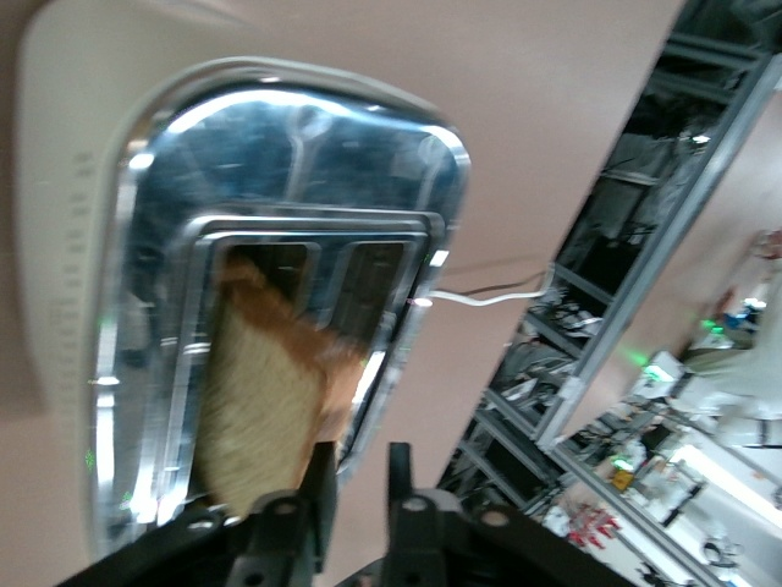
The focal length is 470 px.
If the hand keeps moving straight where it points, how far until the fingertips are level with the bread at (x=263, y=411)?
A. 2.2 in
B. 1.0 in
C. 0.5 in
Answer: C.
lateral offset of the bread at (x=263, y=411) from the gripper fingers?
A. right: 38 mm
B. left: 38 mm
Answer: B.
